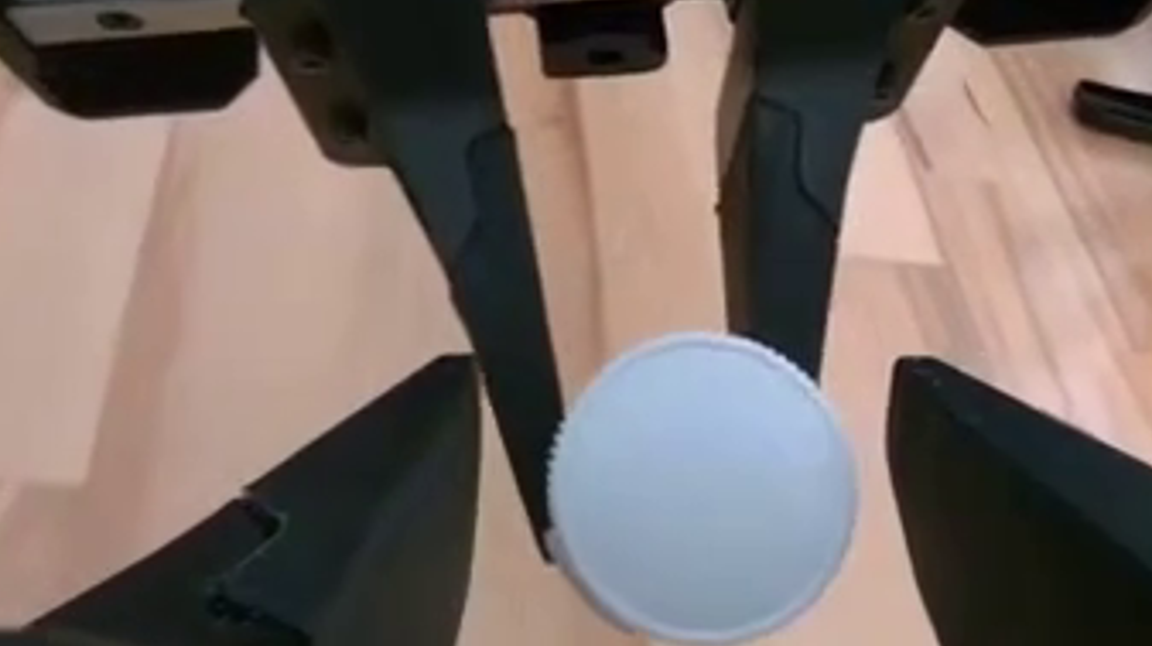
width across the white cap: 27 millimeters
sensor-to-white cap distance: 96 millimeters
